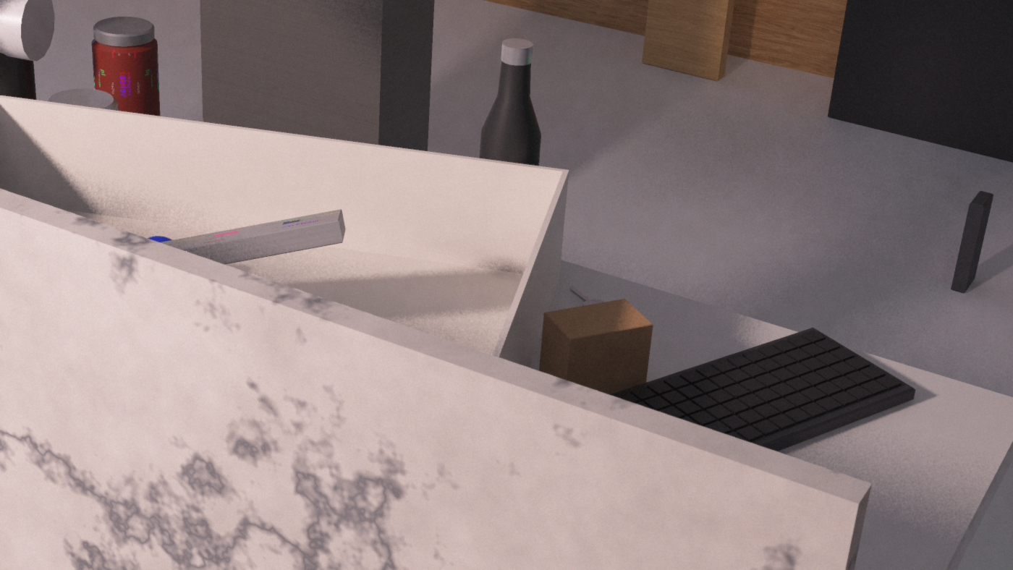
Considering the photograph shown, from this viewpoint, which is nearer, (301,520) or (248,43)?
(301,520)

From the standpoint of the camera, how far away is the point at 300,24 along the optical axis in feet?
10.444

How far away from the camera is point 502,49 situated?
5.034 feet

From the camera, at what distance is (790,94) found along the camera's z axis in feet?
15.725

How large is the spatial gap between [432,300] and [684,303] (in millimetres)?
251

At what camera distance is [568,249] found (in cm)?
375.0

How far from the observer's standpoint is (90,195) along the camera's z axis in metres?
1.655

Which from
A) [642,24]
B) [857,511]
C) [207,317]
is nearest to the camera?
[857,511]

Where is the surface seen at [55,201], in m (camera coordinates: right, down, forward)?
(-0.472, -0.087, 1.666)

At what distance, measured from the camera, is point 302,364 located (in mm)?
886

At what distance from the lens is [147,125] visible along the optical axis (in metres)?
1.607

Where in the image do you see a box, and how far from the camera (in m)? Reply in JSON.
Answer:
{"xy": [597, 346], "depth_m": 1.373}

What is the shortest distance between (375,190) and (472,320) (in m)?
0.181

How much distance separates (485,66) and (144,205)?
10.665 ft

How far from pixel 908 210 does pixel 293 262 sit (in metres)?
2.785

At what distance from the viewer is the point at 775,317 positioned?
3515mm

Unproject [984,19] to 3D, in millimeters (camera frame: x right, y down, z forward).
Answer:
(1293, -719, 4307)

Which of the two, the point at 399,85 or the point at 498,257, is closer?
the point at 498,257
